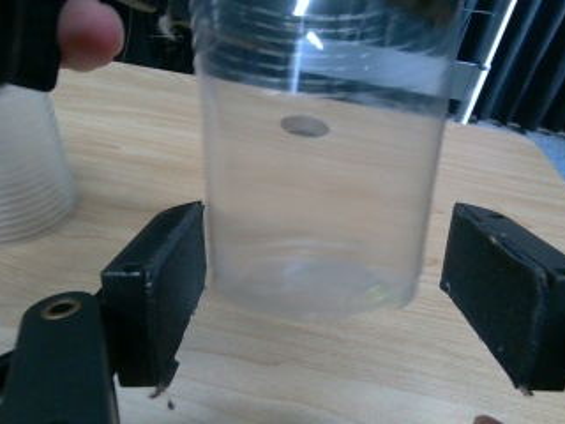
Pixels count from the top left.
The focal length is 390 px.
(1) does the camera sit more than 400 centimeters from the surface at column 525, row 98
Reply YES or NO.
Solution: NO.
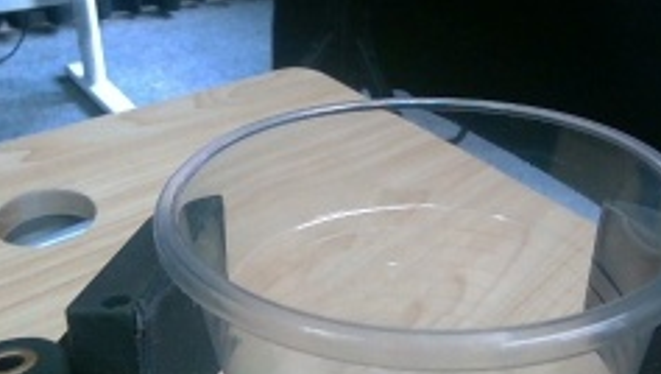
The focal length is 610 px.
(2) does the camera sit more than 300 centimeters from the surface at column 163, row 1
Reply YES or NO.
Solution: NO.
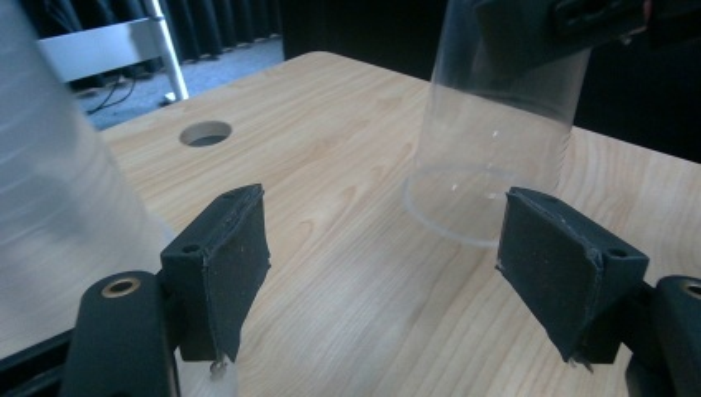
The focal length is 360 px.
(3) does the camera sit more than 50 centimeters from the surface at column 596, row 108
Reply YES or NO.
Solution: YES.
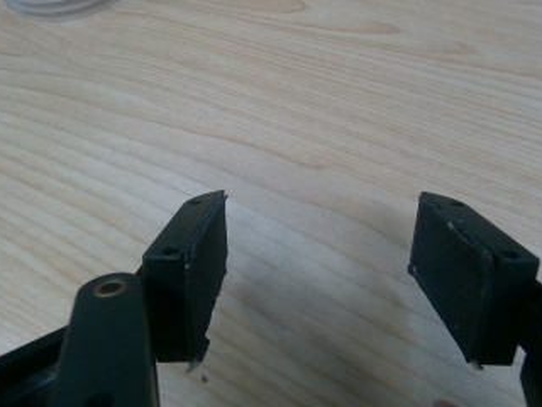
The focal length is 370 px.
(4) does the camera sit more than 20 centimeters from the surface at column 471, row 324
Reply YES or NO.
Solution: NO.
